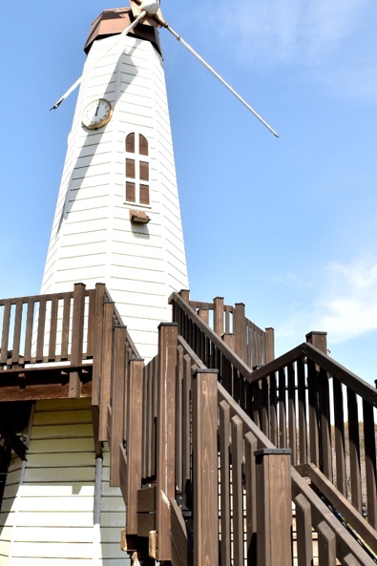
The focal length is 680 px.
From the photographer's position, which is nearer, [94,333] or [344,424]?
[344,424]

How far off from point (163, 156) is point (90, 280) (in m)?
3.17

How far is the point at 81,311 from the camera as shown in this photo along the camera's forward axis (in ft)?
30.6

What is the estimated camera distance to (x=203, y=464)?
3.46m

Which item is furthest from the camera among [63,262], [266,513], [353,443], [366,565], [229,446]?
[63,262]

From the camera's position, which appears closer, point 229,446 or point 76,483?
point 229,446

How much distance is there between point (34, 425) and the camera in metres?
11.4

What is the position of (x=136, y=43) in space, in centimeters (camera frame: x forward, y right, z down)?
(1400, -103, -485)

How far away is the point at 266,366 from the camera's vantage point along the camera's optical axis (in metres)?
5.20

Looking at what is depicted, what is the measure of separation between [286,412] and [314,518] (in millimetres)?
2693

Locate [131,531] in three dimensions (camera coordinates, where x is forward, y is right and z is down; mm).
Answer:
(5587, -467, 2037)

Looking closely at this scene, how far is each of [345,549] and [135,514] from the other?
12.1 ft

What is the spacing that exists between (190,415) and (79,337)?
5284mm

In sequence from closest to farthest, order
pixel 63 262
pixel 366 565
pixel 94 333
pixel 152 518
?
pixel 366 565
pixel 152 518
pixel 94 333
pixel 63 262

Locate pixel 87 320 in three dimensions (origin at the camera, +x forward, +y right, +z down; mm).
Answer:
(9488, -1386, 518)

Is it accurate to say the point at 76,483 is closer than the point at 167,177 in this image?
Yes

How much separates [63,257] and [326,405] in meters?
8.34

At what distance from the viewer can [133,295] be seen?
11.6m

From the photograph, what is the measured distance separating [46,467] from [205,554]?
806cm

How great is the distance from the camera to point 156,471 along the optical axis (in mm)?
4917

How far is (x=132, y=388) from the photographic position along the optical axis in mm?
5605

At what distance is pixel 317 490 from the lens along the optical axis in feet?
14.8

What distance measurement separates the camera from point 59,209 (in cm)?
1312
